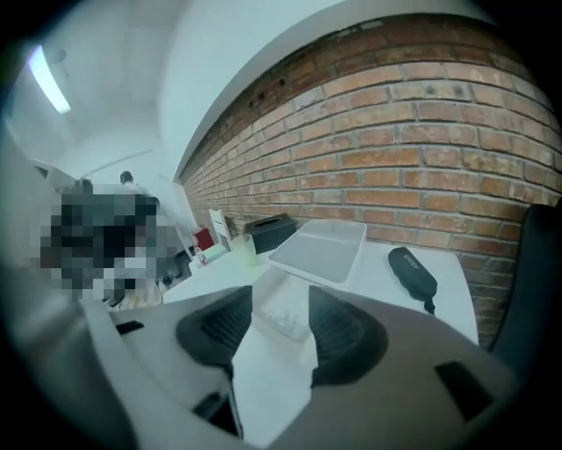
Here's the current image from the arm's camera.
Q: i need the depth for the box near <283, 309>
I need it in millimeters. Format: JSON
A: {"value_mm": 263}
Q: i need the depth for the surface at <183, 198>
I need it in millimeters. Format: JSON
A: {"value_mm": 2106}
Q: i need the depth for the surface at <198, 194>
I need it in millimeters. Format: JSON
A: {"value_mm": 1503}
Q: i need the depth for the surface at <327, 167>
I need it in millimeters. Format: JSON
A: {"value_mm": 414}
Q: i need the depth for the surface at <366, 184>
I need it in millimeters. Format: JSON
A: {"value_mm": 352}
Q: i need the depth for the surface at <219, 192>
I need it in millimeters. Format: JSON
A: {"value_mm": 1021}
